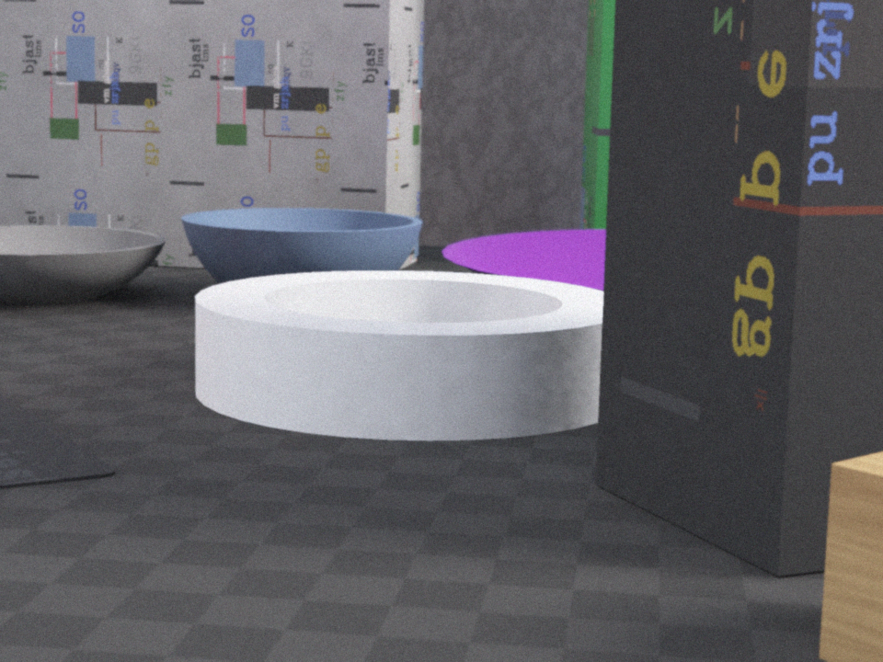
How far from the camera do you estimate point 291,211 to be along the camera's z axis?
60.1 centimetres

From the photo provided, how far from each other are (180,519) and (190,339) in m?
0.194

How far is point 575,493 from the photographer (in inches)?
12.82

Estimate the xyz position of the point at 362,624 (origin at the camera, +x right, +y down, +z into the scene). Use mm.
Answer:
(-12, 44, 247)

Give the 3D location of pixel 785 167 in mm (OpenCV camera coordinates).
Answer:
(56, -27, 266)

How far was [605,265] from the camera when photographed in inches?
12.68

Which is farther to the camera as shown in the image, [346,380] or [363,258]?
[363,258]

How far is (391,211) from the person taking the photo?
63.8cm

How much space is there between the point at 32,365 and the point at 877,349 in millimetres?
250

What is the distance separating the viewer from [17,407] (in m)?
0.387

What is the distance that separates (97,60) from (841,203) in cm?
43.6

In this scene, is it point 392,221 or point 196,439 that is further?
point 392,221

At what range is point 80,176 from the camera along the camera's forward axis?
25.72 inches

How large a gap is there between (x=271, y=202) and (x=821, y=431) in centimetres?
39.4

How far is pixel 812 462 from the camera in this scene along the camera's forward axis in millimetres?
272

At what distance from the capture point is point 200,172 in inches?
25.29

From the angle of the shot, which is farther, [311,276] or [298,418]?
[311,276]
